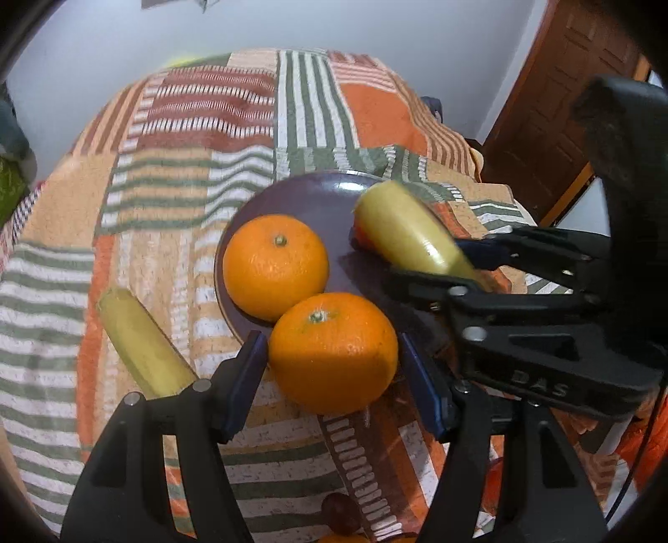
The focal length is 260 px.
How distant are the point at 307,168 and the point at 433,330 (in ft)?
0.70

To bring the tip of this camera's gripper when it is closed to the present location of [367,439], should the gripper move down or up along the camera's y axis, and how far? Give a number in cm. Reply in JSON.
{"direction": "down", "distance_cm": 6.5}

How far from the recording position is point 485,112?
1.54 metres

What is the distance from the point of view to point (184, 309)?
16.5cm

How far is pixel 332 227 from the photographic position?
21.3 centimetres

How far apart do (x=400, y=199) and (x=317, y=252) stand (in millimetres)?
57

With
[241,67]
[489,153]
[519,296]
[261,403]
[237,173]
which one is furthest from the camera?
[489,153]

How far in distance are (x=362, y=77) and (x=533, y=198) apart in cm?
181.7

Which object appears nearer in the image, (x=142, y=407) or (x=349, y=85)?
(x=142, y=407)

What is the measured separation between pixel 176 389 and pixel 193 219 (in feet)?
0.52

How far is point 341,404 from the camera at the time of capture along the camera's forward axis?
101mm

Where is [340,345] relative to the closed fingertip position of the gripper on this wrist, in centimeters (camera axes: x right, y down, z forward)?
(0.2, -0.4, -2.9)

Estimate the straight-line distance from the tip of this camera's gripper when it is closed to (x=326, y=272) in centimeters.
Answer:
4.2

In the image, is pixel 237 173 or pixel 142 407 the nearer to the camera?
pixel 142 407

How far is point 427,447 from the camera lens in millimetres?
122

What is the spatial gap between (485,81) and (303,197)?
78.81 inches

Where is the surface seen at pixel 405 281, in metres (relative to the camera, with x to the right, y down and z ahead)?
(0.035, 0.006, 0.124)

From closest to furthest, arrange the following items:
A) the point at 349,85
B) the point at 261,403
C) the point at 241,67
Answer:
the point at 261,403 < the point at 241,67 < the point at 349,85

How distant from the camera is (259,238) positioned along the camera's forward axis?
0.460 ft

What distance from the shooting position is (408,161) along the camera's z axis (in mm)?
321

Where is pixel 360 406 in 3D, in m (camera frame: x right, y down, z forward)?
(0.011, 0.062, 0.104)

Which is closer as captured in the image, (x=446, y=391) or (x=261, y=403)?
(x=446, y=391)

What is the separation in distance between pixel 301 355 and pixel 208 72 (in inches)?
15.77

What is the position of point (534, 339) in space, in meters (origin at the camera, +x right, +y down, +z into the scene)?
(0.063, 0.022, 0.061)

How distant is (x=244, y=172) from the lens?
23.0cm

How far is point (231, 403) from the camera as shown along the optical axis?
0.07m

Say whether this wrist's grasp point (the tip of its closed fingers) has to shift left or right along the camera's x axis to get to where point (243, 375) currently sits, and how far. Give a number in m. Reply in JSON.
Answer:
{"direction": "left", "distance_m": 0.032}
